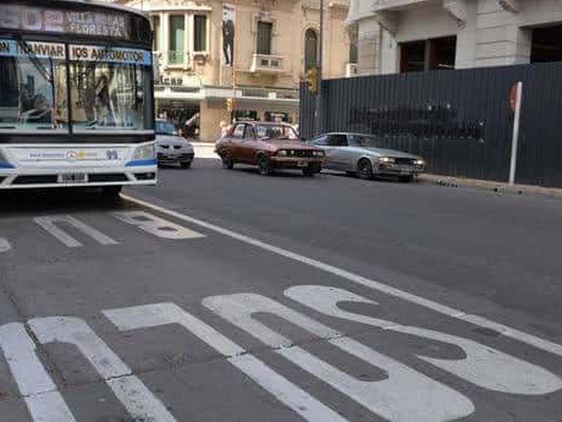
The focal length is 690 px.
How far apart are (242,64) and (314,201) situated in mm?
37514

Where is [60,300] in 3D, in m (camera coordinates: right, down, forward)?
(-1.96, 0.80, 6.29)

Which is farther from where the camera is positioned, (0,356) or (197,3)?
(197,3)

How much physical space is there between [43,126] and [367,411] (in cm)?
855

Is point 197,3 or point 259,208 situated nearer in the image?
point 259,208

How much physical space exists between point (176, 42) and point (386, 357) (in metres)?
47.4

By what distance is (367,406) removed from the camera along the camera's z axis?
3979mm

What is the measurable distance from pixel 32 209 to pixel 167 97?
38945 millimetres

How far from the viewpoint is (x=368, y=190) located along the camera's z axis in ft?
57.9

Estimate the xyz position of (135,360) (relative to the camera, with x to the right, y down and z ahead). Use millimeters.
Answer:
(-997, 1022, 4793)

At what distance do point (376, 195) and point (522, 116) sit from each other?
6.82 m

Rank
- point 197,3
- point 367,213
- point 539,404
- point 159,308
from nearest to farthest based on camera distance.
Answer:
point 539,404
point 159,308
point 367,213
point 197,3

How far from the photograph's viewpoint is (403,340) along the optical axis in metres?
5.18

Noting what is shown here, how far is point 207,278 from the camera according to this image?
713 cm

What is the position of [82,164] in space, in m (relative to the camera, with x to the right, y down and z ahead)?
(-3.12, -0.73, 11.17)

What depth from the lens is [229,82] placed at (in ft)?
163

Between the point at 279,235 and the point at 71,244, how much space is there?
2.76 metres

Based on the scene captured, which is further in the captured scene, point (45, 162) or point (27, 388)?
point (45, 162)

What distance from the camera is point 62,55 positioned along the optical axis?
11.1 metres

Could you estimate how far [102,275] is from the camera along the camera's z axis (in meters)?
7.21

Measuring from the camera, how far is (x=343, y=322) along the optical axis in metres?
5.63

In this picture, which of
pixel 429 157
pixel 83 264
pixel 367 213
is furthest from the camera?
pixel 429 157

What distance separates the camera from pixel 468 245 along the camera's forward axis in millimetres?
9442
